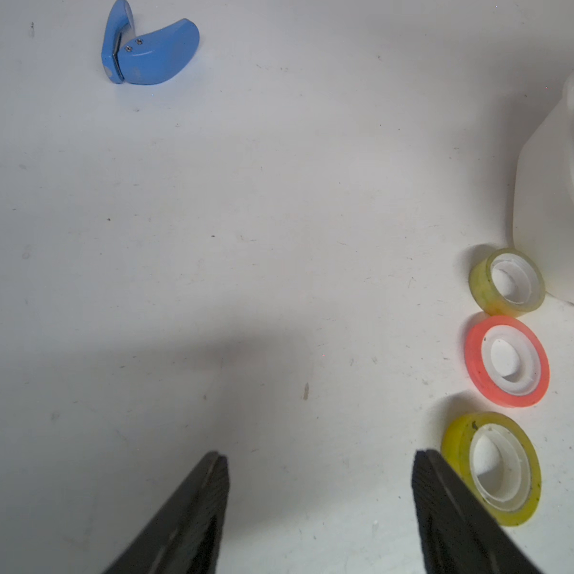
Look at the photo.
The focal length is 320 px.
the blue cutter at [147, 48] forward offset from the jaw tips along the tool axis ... 19 cm
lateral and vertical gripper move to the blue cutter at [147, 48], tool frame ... 12 cm left / 12 cm up
